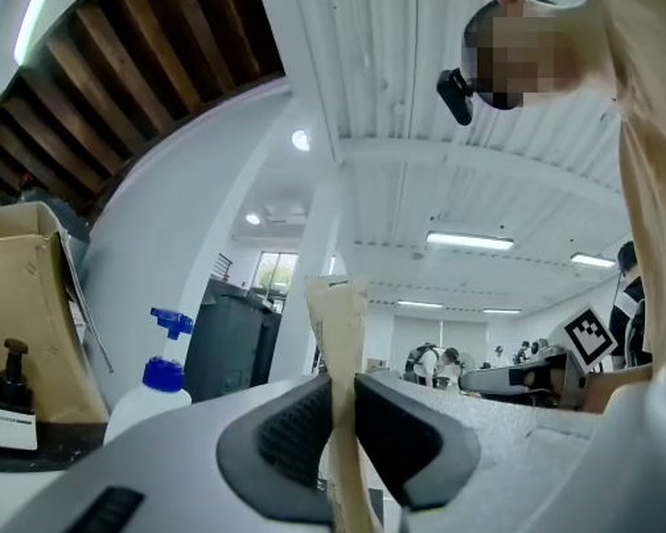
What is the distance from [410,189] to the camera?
219.2cm

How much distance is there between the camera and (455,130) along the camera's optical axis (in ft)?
4.627

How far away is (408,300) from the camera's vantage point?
15.003 feet

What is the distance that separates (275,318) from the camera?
1627 mm

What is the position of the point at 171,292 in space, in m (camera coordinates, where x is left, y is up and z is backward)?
(0.617, -0.095, -0.647)

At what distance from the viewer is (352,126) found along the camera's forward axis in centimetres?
164.6

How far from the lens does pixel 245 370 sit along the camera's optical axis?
1058 mm

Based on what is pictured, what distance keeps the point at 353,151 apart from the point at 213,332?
177.1 centimetres

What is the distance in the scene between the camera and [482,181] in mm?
1781

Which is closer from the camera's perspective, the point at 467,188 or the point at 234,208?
the point at 234,208

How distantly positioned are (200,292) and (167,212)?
553 mm

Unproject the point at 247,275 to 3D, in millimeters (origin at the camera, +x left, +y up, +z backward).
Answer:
(2836, -296, -6392)

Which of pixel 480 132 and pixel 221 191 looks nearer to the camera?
pixel 221 191

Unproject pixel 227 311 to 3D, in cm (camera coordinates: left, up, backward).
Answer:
(53.8, -22.6, -94.7)

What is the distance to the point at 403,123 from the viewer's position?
4.935 ft

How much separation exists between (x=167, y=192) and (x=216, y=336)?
0.894 m

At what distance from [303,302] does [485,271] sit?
3.848 meters

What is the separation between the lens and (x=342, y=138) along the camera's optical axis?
1.774m

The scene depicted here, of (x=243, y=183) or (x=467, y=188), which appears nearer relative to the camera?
(x=243, y=183)

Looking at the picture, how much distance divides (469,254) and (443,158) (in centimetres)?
220.0

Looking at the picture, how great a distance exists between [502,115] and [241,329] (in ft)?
8.343

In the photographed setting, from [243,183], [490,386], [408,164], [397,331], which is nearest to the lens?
[490,386]

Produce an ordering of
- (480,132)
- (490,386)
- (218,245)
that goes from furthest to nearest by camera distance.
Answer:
(480,132)
(218,245)
(490,386)
